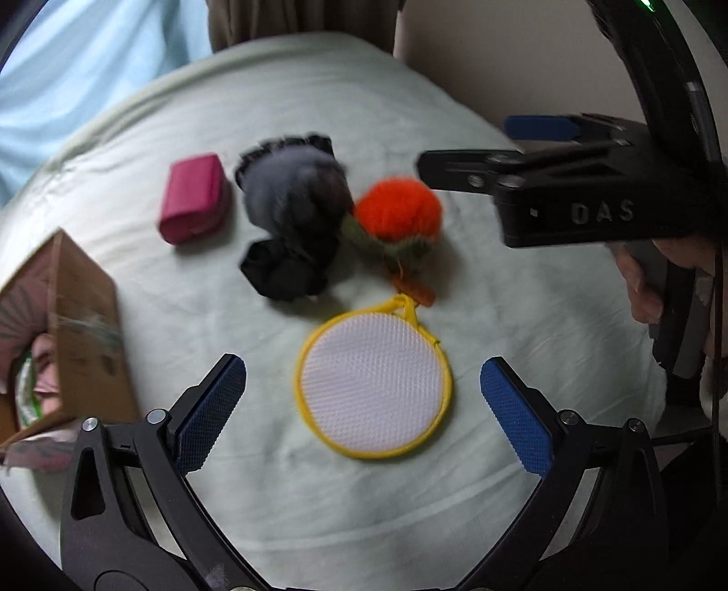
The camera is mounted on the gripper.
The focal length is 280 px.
Camera-to-surface at (300, 279) range? Roughly is fine. Reply in plain English.
Approximately 199 mm.

I'm trying to tell which is farther from the camera, the surface at (568, 287) or the surface at (329, 508). Reply in plain English.
I'd go with the surface at (568, 287).

What depth does the camera see the surface at (533, 368) at? Roughly is fine. Reply in plain English.
Depth: 193 mm.

